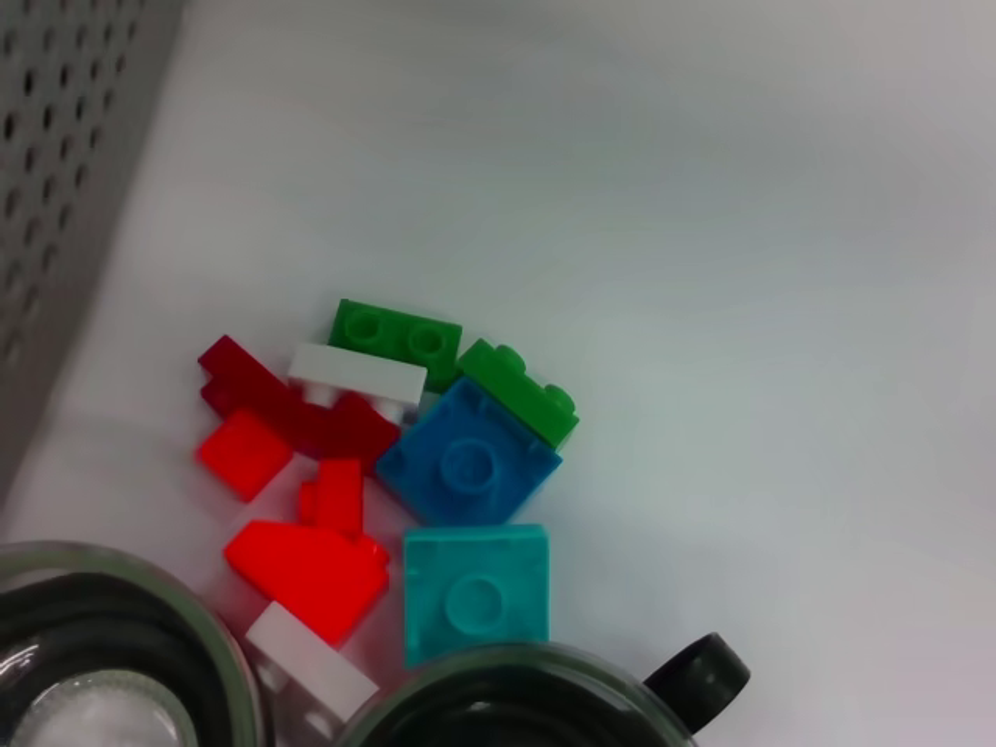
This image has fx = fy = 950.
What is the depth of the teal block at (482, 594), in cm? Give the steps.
Physical size ≈ 3.2 cm
Edges: (403, 598), (549, 591)
Size in pixels = √((549 - 403)² + (598 - 591)²) = 146 px
Depth = focal length · physical size / size in pixels = 950 · 3.2 / 146 = 20.8 cm
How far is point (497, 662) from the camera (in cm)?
16.9
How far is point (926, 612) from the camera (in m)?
0.228
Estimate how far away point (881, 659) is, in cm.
22.3
